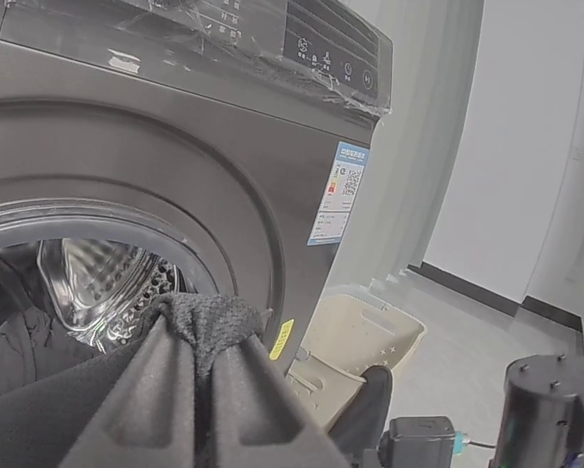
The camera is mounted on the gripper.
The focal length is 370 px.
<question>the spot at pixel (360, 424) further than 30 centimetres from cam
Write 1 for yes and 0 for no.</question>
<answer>1</answer>
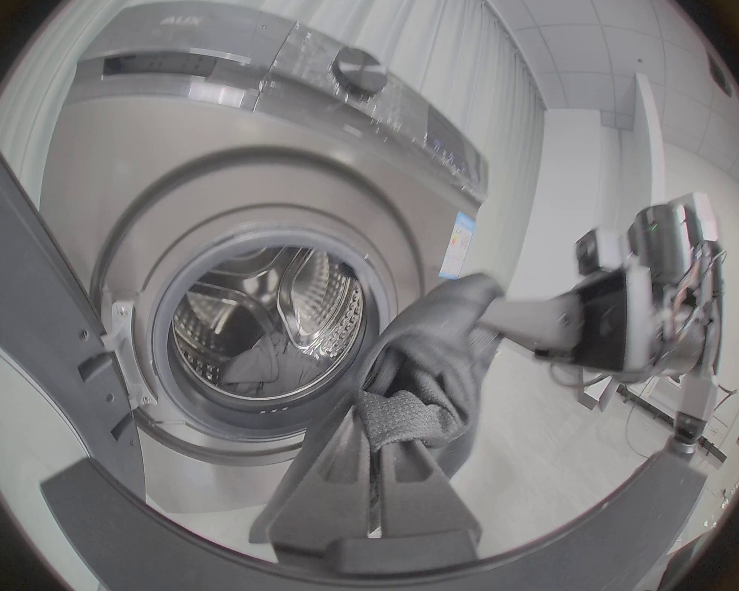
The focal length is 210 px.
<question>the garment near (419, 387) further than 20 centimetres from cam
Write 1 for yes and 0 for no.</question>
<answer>0</answer>
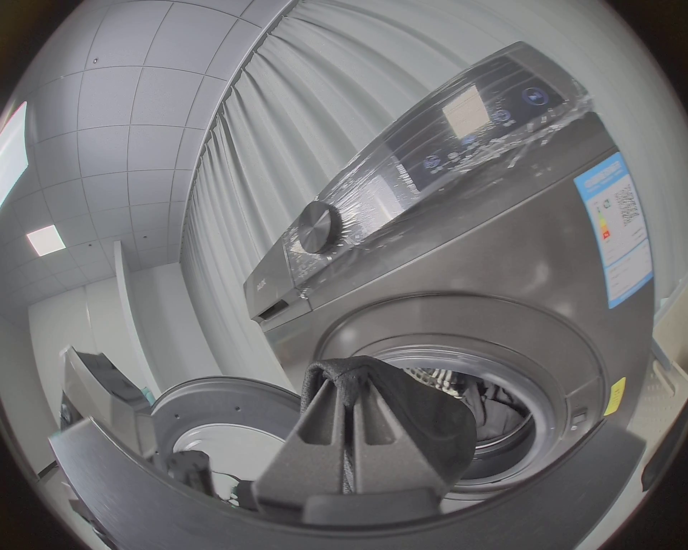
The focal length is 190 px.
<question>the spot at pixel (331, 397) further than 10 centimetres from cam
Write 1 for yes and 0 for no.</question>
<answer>0</answer>
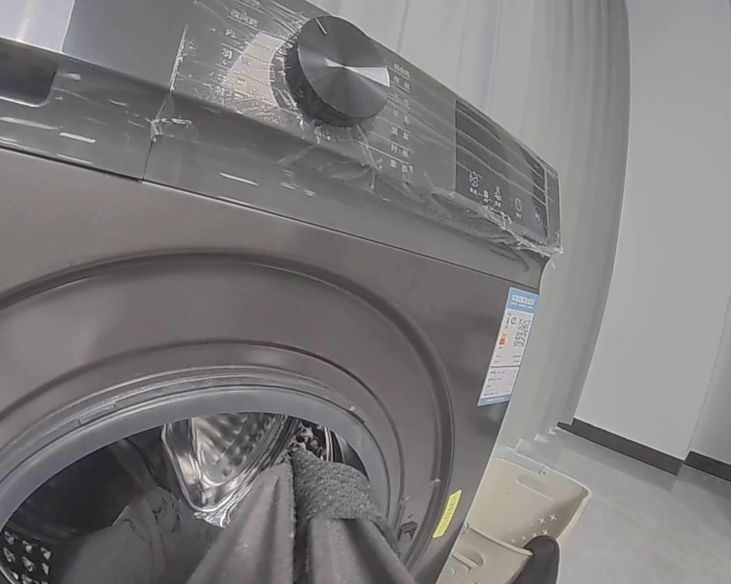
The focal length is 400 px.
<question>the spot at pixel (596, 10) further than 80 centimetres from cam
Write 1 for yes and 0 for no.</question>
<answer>1</answer>
